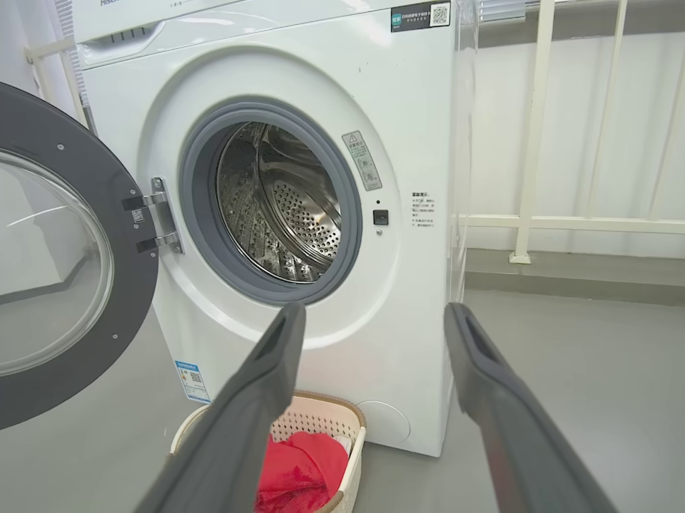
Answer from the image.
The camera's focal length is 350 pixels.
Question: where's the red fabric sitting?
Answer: The red fabric is in the basket on the floor.

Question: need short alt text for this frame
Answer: Gripper facing an open front-load washer

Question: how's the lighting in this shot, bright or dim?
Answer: bright and fairly even

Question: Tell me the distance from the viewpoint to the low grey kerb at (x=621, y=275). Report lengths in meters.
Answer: Approx. 1.157 meters

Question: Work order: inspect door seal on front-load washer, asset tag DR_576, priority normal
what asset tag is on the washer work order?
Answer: DR_576

